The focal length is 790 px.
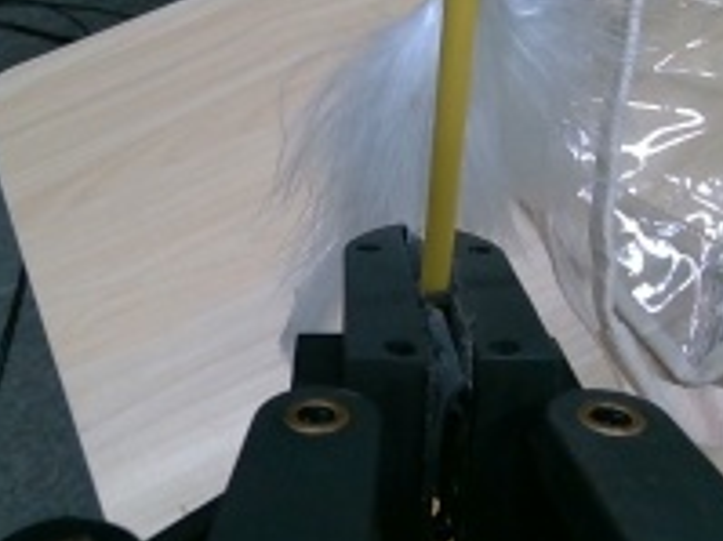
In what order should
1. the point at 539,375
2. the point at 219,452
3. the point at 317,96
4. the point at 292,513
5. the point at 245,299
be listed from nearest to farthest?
1. the point at 292,513
2. the point at 539,375
3. the point at 219,452
4. the point at 245,299
5. the point at 317,96

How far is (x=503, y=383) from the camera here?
82mm

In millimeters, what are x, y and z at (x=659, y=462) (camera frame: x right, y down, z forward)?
(25, 16, 67)

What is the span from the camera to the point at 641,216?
36.4 centimetres

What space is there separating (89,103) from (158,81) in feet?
0.130

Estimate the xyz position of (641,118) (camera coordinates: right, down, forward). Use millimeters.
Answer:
(140, -77, 396)

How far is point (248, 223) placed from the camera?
0.382 m

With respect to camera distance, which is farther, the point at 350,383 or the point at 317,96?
the point at 317,96

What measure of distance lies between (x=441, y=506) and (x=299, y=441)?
0.027 meters

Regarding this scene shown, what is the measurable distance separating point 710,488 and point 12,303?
3.819 feet

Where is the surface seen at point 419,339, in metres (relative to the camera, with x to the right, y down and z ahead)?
(0.006, 0.008, 0.087)

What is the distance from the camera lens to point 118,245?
38.1 centimetres

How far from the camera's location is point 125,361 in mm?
350

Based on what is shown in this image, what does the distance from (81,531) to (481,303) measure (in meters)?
0.052

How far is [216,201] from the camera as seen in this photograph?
390mm

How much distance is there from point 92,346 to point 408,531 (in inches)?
11.66

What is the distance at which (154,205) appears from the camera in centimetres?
39.2

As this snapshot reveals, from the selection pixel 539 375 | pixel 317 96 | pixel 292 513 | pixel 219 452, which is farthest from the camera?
pixel 317 96

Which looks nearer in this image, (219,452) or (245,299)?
(219,452)

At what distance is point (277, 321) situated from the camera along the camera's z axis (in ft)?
1.162

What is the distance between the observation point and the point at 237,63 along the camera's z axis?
43.8cm
